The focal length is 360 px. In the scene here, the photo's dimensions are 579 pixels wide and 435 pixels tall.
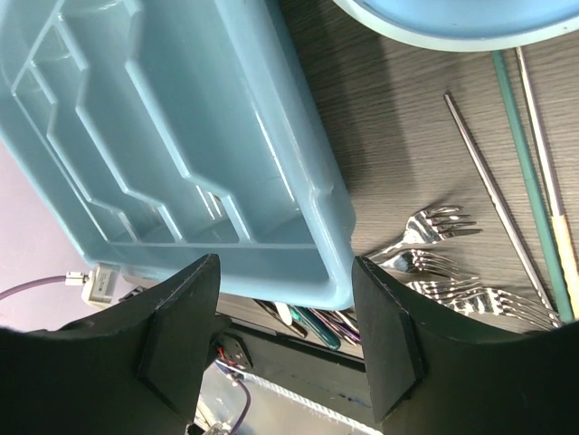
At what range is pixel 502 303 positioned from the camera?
0.252 m

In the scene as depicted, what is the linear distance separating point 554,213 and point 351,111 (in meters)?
0.139

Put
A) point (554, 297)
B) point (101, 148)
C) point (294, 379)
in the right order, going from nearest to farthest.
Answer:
point (554, 297) → point (101, 148) → point (294, 379)

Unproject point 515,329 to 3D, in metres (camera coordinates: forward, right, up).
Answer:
(0.260, 0.166, -0.083)

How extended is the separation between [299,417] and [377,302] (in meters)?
0.568

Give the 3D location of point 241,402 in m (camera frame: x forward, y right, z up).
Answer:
(0.727, -0.103, -0.383)

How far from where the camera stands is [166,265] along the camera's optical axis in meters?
0.378

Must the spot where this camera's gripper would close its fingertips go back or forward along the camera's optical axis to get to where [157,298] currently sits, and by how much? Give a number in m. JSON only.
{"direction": "back", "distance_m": 0.056}

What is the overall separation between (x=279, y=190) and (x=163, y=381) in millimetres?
237

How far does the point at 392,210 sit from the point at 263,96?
0.481 ft

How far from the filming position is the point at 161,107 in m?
0.258

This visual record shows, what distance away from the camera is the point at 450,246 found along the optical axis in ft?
0.844

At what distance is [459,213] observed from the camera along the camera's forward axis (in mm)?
240

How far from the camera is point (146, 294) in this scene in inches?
3.74

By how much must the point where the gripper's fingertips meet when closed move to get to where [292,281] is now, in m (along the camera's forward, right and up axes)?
(0.095, 0.004, -0.026)

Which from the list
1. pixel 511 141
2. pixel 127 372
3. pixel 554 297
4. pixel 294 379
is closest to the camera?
pixel 127 372

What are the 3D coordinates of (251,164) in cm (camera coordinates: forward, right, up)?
(30.5, -3.3, 4.5)

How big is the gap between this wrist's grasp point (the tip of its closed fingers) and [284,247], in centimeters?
13.5

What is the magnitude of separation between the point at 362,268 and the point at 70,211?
539mm

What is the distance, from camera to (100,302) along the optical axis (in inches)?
15.27

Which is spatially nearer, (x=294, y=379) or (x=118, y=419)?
(x=118, y=419)

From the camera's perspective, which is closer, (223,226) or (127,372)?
(127,372)

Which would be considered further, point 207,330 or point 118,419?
point 207,330

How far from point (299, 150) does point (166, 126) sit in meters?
0.135

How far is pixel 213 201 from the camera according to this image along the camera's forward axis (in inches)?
14.95

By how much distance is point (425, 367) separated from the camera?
0.067 meters

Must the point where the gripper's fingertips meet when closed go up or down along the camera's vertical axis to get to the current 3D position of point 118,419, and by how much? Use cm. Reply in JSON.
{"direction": "down", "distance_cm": 2.1}
